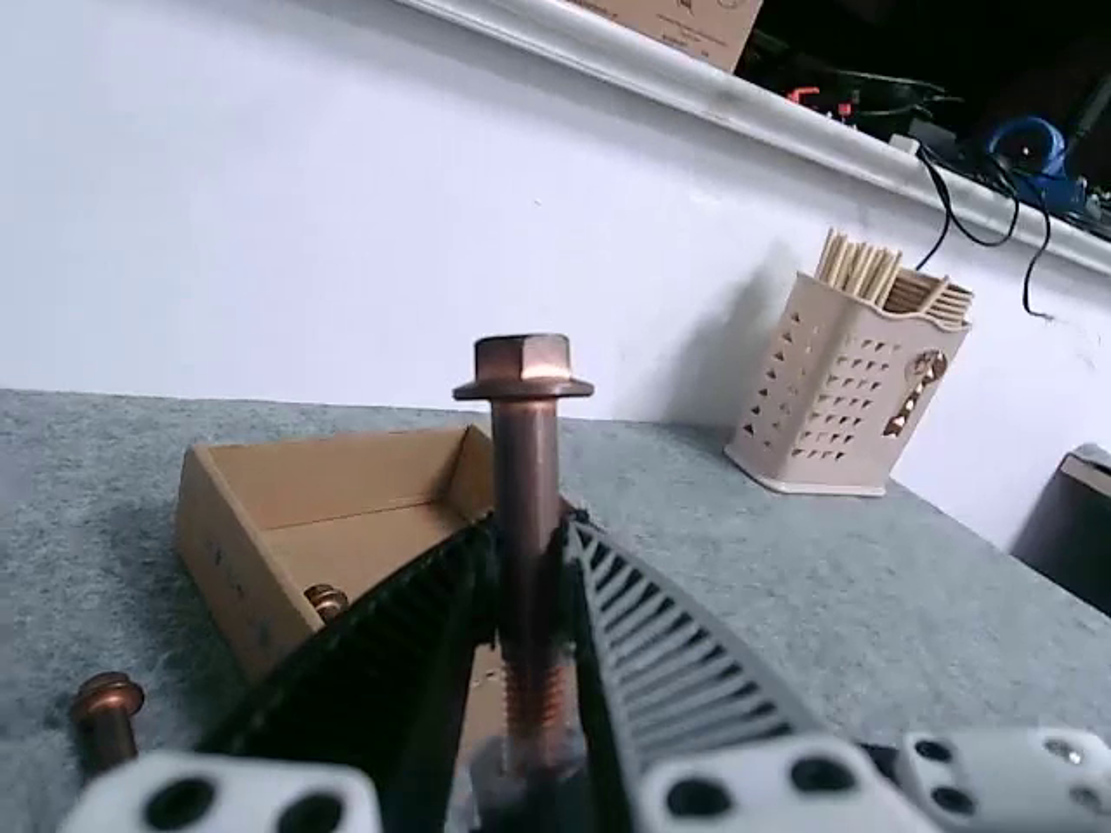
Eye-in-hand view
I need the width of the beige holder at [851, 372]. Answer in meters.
My estimate is 0.143 m.
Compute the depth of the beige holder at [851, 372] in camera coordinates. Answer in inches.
Estimated at 24.0 in.
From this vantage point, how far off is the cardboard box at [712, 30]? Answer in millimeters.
Roughly 536 mm.
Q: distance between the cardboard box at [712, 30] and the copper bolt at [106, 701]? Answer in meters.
I get 0.520 m.
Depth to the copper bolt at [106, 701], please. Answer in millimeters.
About 249 mm.
